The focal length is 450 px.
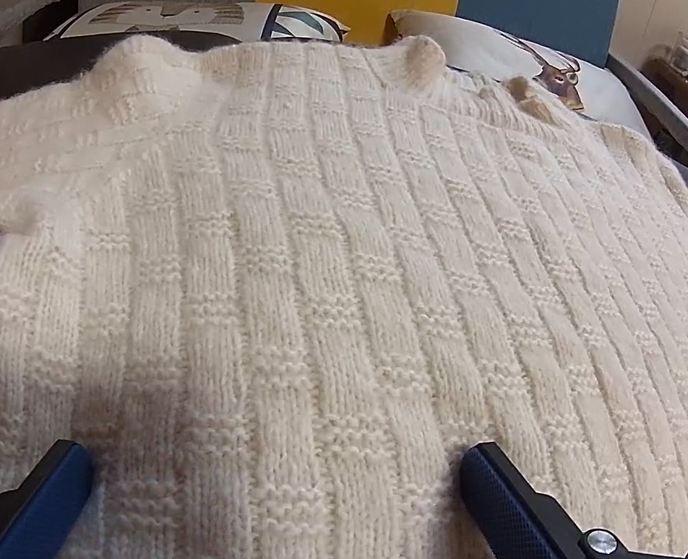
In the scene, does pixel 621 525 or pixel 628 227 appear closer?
pixel 621 525

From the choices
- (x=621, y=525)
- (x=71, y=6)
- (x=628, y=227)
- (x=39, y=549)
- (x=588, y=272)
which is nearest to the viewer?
(x=39, y=549)

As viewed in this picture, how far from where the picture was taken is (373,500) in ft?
0.31

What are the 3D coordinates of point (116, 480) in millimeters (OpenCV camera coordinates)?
(-52, 47, 85)

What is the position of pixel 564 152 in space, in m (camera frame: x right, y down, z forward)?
(0.141, -0.081, 0.248)

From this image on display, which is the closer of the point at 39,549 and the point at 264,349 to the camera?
the point at 39,549

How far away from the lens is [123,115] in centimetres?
17.8

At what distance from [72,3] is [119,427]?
3.101ft

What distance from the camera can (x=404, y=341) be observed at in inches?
4.96

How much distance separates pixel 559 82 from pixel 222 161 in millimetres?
671

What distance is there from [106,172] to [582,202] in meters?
0.23

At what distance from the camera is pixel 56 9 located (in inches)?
25.31

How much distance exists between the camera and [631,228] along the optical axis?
0.21 m

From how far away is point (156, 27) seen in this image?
1.697ft

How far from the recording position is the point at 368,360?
0.392ft

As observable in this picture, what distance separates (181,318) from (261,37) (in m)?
0.55

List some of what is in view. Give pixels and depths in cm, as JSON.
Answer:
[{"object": "whole cream knit sweater", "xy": [275, 276], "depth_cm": 13.2}]

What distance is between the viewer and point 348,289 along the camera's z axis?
13.5 cm
